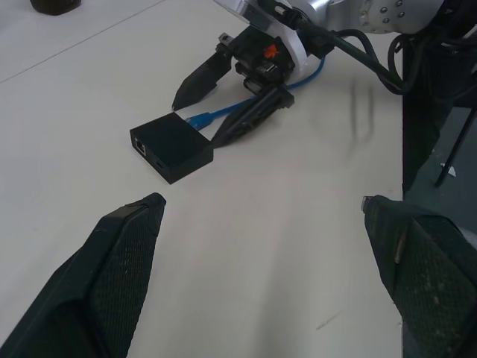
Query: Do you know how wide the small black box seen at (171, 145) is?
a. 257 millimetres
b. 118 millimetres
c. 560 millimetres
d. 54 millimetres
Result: d. 54 millimetres
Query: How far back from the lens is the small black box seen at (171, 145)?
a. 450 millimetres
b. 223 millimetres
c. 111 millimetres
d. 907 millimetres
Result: b. 223 millimetres
